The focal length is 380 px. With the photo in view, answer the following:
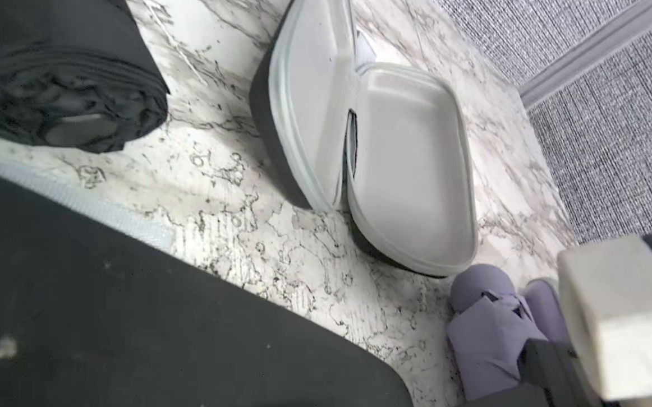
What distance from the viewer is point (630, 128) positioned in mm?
693

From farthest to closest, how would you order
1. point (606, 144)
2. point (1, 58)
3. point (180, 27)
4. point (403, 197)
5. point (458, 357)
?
point (606, 144) → point (403, 197) → point (458, 357) → point (180, 27) → point (1, 58)

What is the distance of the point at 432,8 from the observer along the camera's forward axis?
505mm

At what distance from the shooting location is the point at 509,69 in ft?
2.566

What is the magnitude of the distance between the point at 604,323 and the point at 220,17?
20.6cm

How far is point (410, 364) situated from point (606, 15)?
80.3 centimetres

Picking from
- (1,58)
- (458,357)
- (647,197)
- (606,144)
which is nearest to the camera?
(1,58)

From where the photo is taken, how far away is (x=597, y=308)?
0.095 m

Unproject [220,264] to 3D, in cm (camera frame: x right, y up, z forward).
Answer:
(-4.1, -2.3, 14.4)

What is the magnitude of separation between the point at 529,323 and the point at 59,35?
234 millimetres

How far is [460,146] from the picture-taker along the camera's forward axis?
0.927 feet

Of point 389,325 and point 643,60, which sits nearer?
point 389,325

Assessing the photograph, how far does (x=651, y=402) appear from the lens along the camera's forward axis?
0.100m

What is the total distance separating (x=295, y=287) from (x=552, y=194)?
1.628 ft

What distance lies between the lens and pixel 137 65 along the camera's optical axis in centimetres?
12.3

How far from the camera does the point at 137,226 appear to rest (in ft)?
0.421

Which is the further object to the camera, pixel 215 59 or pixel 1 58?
pixel 215 59

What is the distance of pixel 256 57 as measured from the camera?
8.46 inches

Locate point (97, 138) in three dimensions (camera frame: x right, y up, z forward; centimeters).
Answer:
(-7.9, 2.0, 13.1)

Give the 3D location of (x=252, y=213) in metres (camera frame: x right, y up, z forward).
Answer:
(-0.032, -0.005, 0.166)

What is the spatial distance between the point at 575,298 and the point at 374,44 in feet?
0.912

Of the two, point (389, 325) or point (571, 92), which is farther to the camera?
point (571, 92)

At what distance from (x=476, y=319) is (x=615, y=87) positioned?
71.9 centimetres
